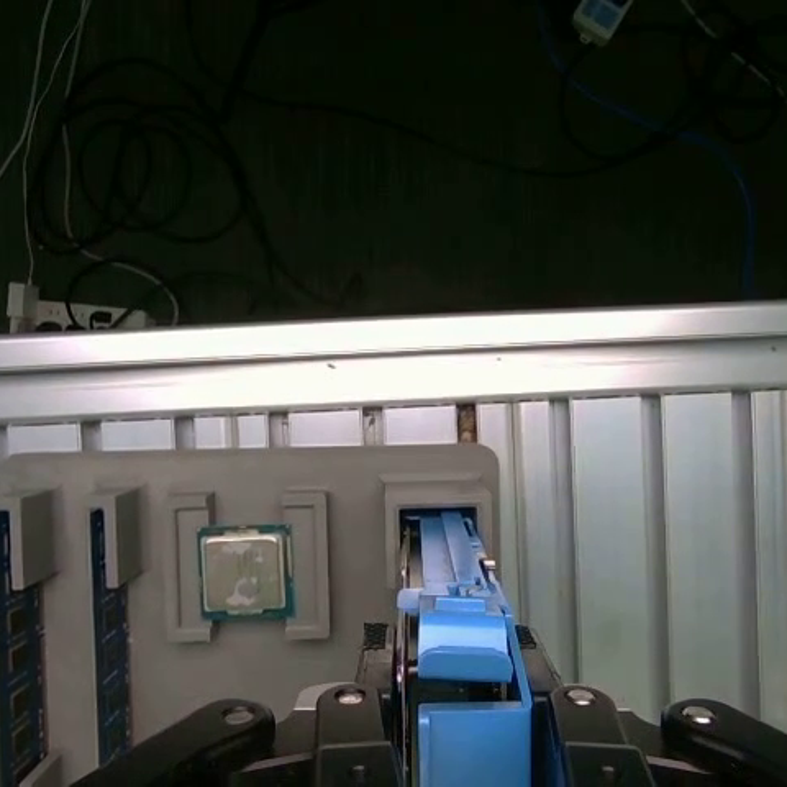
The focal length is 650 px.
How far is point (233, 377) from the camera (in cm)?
27.5
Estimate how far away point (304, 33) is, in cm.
108.4
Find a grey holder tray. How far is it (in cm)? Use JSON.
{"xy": [335, 476], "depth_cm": 26.8}
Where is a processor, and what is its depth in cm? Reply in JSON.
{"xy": [246, 571], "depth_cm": 25.5}
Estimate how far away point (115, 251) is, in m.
1.095
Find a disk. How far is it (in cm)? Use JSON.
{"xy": [450, 559], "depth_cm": 18.6}
